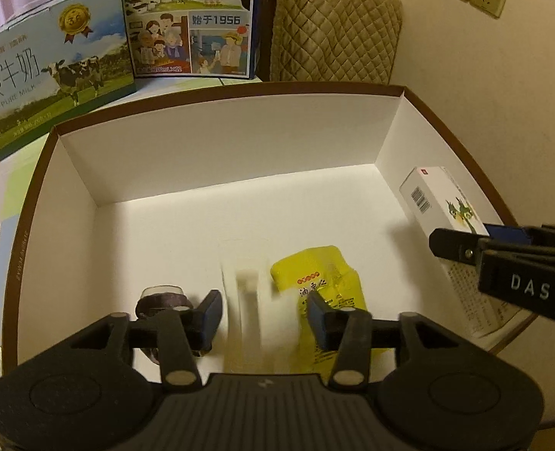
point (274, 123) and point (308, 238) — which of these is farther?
point (308, 238)

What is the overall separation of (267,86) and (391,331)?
212mm

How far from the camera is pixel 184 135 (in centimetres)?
23.7

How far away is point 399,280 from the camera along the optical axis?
26.4 centimetres

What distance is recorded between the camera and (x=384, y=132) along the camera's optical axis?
305 millimetres

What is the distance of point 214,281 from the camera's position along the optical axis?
247mm

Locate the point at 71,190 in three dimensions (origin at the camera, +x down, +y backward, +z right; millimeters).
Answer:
(-32, -206, -183)

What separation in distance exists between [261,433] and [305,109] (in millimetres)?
257

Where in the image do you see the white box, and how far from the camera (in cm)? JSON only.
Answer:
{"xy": [234, 144], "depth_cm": 26.4}

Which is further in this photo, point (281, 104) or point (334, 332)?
point (281, 104)

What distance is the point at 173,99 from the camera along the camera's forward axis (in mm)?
208

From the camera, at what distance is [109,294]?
0.224 m

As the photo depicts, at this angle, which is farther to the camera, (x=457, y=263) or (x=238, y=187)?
(x=238, y=187)

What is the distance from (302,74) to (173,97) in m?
0.448

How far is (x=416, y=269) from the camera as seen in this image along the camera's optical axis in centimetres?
27.2

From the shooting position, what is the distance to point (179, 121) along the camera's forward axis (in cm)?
22.3

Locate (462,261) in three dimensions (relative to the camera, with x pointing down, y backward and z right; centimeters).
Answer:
(2.0, -13.9, 10.7)

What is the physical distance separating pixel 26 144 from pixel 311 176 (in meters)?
0.451
